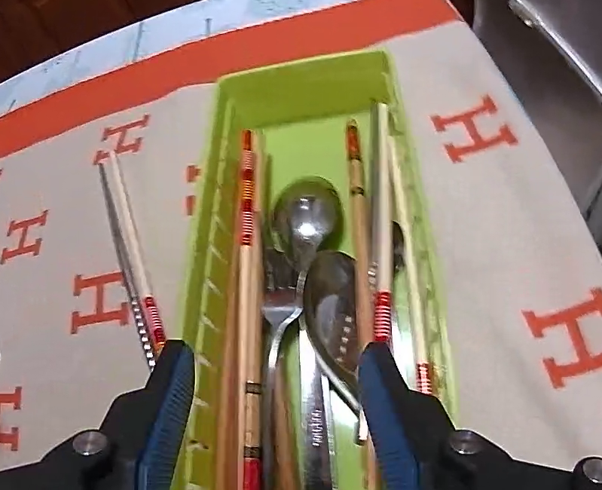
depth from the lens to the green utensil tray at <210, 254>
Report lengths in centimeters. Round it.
24
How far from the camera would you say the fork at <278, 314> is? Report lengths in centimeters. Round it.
22
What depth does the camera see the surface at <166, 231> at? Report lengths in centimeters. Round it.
29
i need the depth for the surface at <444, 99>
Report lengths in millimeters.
302
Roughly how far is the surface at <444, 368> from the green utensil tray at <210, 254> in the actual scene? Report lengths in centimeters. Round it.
13
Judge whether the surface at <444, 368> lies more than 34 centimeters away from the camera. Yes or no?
No.
